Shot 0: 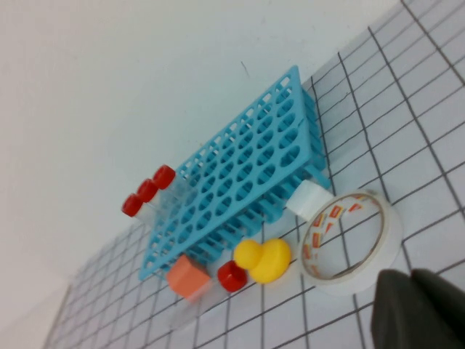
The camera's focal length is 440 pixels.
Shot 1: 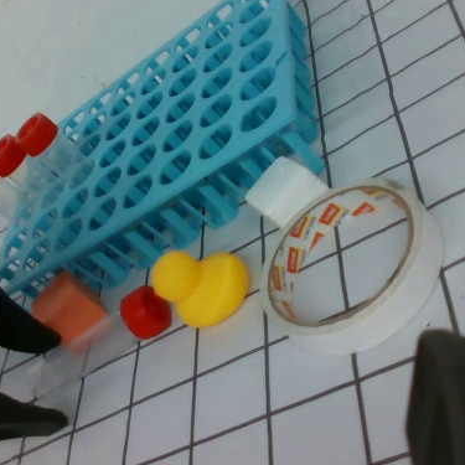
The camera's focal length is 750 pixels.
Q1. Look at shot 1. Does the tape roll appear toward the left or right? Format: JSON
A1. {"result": "right"}

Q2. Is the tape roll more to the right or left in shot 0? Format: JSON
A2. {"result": "right"}

